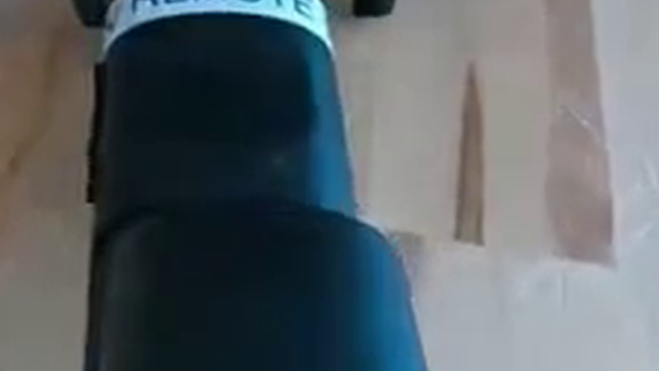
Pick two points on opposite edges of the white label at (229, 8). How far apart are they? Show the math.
True size ≈ 3.7 cm
Edge pixels: (109, 10), (324, 7)
Apparent size = √((324 - 109)² + (10 - 7)²) = 215 px
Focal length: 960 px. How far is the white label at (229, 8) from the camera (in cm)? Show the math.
Depth = focal length · true size / apparent size = 960 · 3.7 / 215 = 16.5 cm
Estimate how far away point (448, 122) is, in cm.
17.8
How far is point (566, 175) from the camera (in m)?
0.171
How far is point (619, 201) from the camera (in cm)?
16.8
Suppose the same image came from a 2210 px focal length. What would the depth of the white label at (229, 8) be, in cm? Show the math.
Depth = focal length · true size / apparent size = 2210 · 3.7 / 215 = 38.0 cm
